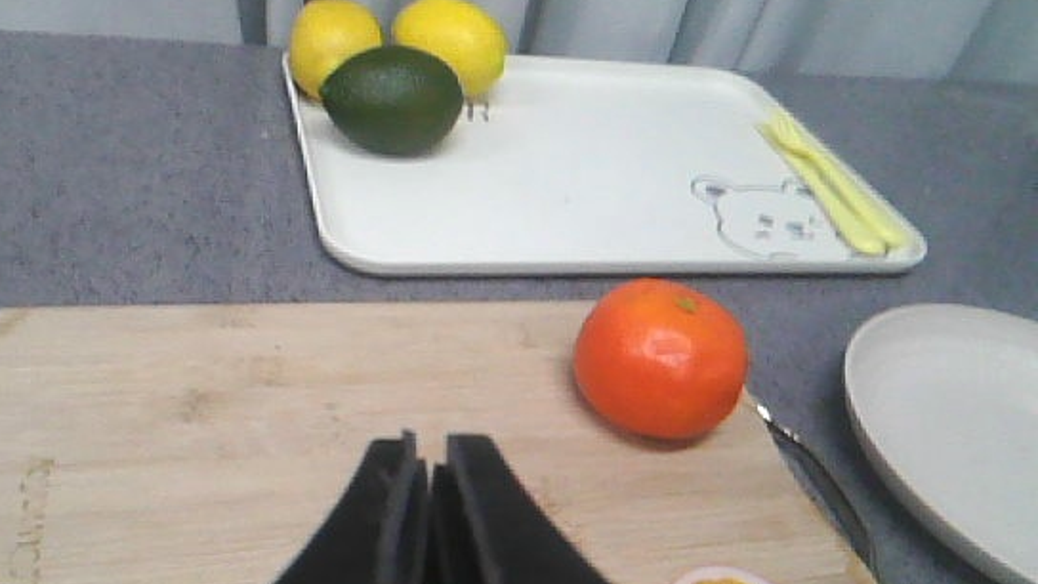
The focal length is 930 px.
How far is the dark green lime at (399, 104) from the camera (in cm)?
54.2
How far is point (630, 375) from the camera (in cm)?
37.3
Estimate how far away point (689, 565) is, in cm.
34.8
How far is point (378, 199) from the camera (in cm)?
53.5
